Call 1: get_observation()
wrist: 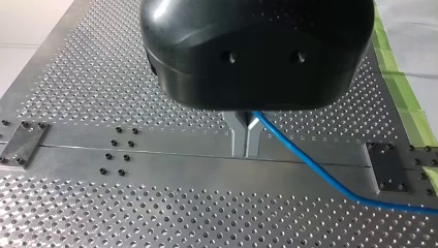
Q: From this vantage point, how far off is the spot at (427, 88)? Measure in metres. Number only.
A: 0.672
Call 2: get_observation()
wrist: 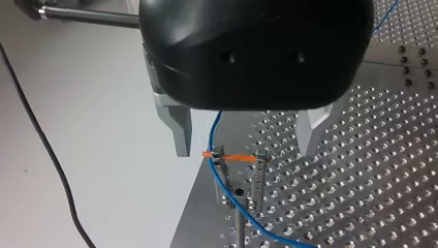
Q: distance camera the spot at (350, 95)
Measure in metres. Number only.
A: 0.456
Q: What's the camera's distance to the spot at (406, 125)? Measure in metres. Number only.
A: 0.411
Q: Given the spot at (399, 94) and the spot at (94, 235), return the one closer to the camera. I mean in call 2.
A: spot at (399, 94)
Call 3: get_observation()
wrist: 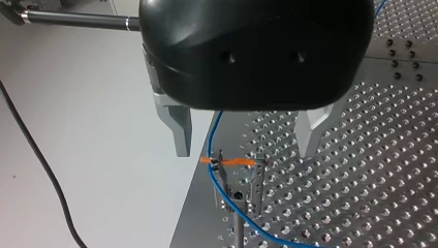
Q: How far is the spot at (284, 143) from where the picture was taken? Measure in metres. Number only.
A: 0.397
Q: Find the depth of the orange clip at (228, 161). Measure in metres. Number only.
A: 0.186
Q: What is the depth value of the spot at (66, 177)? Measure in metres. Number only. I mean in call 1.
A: 0.510
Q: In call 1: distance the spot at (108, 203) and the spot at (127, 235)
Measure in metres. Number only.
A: 0.061
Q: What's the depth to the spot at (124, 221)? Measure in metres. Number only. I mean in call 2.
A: 1.078
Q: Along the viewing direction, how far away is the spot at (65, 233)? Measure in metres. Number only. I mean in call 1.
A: 0.448
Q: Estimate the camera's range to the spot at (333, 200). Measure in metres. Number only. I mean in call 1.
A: 0.493
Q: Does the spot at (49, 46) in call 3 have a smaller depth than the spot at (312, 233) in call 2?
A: No
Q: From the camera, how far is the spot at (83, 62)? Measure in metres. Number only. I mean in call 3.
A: 1.726
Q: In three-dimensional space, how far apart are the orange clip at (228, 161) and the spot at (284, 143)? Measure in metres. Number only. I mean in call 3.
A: 0.225
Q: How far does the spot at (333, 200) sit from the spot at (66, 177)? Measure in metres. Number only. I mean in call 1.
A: 0.429
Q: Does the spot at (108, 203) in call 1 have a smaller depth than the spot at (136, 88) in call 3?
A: Yes
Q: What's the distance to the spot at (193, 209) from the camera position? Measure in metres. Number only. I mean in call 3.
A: 0.344
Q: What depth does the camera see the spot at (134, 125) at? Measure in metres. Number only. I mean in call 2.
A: 1.384
